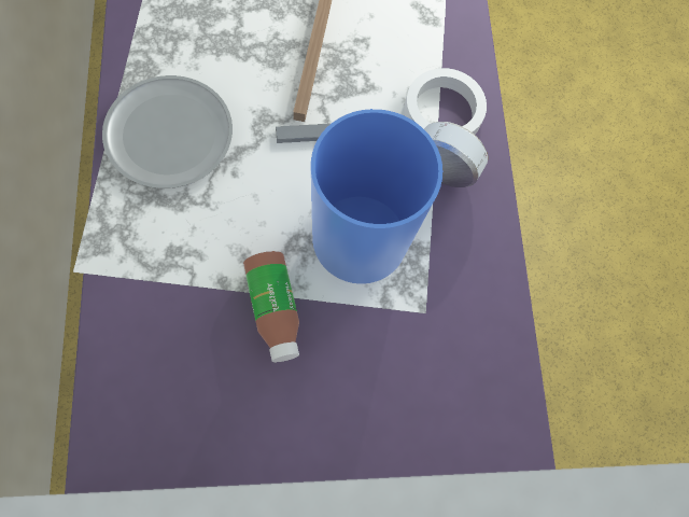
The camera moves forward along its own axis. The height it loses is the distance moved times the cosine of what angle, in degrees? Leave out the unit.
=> 20
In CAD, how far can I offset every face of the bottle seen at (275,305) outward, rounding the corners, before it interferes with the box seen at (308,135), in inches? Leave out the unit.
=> 6.1
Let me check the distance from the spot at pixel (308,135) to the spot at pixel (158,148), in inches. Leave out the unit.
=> 7.2
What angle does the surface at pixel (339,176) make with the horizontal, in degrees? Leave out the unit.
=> 88
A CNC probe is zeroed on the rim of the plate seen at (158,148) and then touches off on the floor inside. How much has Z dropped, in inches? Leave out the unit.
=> 0.4
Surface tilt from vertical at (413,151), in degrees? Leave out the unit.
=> 1
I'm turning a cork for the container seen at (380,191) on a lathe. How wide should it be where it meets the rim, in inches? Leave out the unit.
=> 4.5
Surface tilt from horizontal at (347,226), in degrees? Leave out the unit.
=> 89
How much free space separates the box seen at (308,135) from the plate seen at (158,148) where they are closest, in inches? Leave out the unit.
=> 2.1
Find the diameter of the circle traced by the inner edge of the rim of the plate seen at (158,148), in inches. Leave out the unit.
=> 5.8
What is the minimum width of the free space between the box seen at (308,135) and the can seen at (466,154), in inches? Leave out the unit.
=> 3.9
